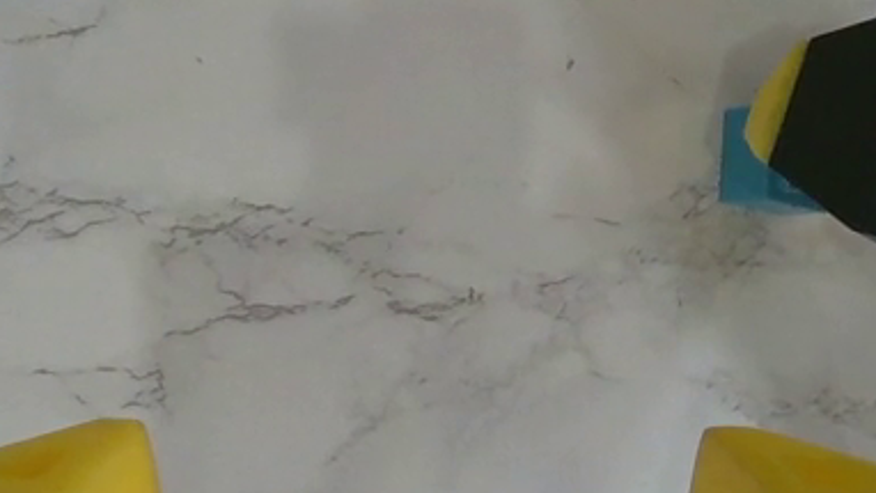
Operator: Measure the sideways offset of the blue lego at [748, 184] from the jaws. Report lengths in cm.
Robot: Roughly 10 cm right for the blue lego at [748, 184].
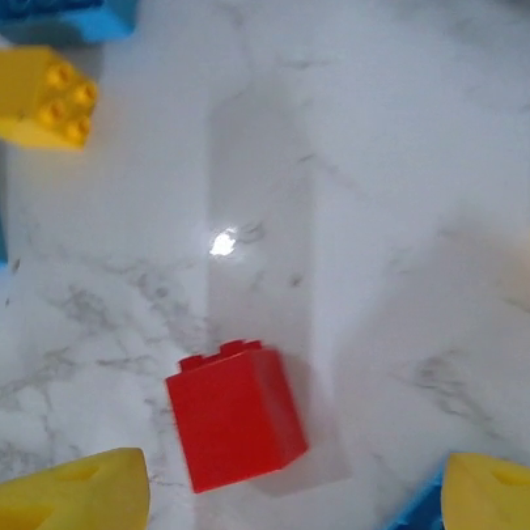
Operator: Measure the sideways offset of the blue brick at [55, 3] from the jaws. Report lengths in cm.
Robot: Roughly 10 cm left for the blue brick at [55, 3].
